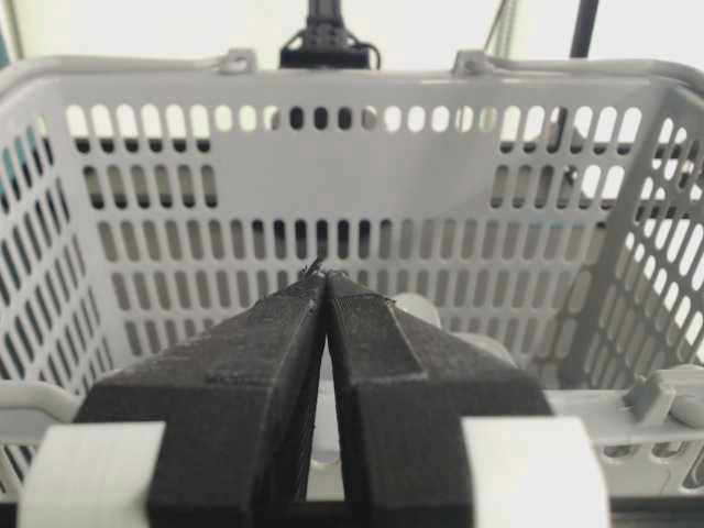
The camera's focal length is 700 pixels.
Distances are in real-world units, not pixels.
As the crow flies, the spot at x=290, y=169 to the spot at x=99, y=23 is 77.6 centimeters.
As the crow flies, the spot at x=235, y=186 to the spot at x=468, y=40 is 75.2 centimeters.
As the crow flies, the spot at x=295, y=78 to the spot at x=414, y=29 is 74.3 centimeters.
As for the spot at x=468, y=40 and the spot at x=295, y=78, the farther away is the spot at x=468, y=40.
